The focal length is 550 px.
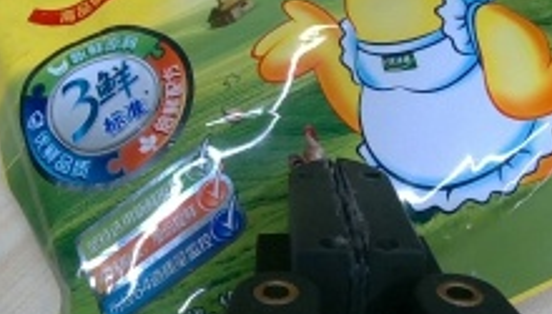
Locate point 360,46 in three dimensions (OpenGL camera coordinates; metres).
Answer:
(0.018, 0.024, -0.119)

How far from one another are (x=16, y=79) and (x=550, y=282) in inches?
5.00

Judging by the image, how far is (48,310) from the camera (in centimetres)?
12.8

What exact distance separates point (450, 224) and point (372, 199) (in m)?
0.029

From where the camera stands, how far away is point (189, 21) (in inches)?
5.04

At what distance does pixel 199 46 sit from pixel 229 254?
0.048 m

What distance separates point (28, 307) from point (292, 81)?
3.21 inches

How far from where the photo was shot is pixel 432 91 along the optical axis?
11.4 centimetres

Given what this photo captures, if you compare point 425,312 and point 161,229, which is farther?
point 161,229

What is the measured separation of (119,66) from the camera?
0.415 ft

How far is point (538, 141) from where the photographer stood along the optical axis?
11.1cm

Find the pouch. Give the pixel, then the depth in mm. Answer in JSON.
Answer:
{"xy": [257, 31], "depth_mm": 123}

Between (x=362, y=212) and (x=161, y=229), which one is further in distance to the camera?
(x=161, y=229)

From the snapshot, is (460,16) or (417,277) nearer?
(417,277)

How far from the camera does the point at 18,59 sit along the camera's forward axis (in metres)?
0.134

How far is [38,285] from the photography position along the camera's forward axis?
0.428 ft

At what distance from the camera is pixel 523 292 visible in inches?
4.12

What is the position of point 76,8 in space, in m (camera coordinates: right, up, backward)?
(-0.050, 0.037, -0.137)
